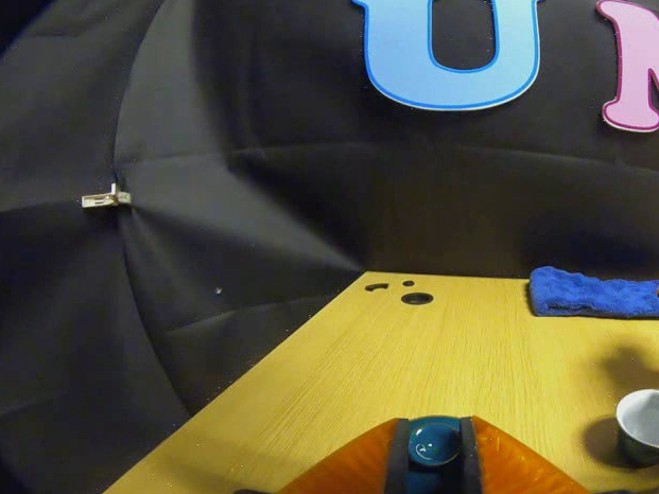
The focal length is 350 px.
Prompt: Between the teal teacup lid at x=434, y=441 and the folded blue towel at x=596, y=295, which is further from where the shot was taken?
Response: It would be the folded blue towel.

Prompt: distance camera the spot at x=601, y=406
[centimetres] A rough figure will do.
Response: Somewhere near 20 centimetres.

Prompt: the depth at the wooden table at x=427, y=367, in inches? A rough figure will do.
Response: 13 inches from the camera.

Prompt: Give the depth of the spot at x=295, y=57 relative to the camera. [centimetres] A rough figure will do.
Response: I'd say 55 centimetres.

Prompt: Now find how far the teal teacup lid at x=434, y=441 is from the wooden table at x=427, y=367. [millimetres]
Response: About 246 millimetres apart.

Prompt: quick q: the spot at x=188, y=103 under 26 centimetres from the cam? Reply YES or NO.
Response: NO

